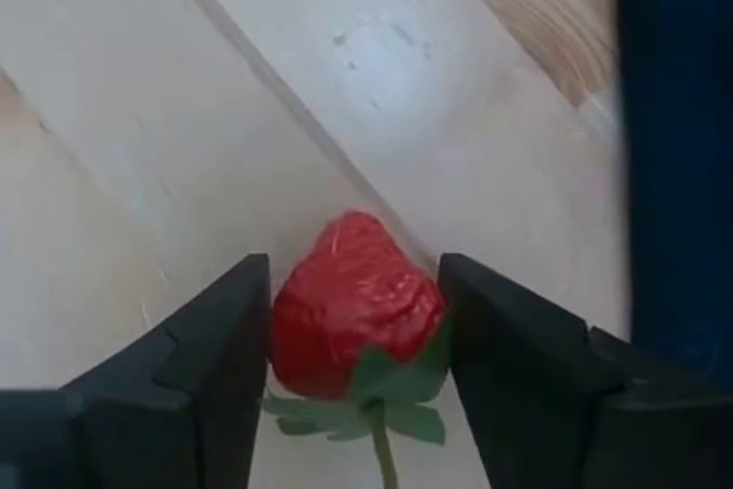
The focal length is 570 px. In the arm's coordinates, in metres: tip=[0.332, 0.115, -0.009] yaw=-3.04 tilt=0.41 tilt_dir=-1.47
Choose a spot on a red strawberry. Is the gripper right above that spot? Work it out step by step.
Red strawberry: pixel (360, 299)
Where the gripper would land: (357, 275)
Error right in the picture ≈ -0.001 m
Error up in the picture ≈ -0.002 m
Picture right, in the arm's axes = (cos(yaw), sin(yaw)) = (cos(-3.04), sin(-3.04)) = (-0.995, -0.101)
Picture up, in the arm's axes = (-sin(yaw), cos(yaw)) = (0.101, -0.995)
Move = error right × picture right + error up × picture up = -0.001 × (-0.995, -0.101) + (-0.002) × (0.101, -0.995) = (0.001, 0.002) m
Goal = tip + move = (0.332, 0.115) + (0.001, 0.002) = (0.333, 0.117) m
Length of the move = √(0.001² + 0.002²) = 0.002 m
Lined up (within 0.02 m)? 0.002 < 0.02, so yes
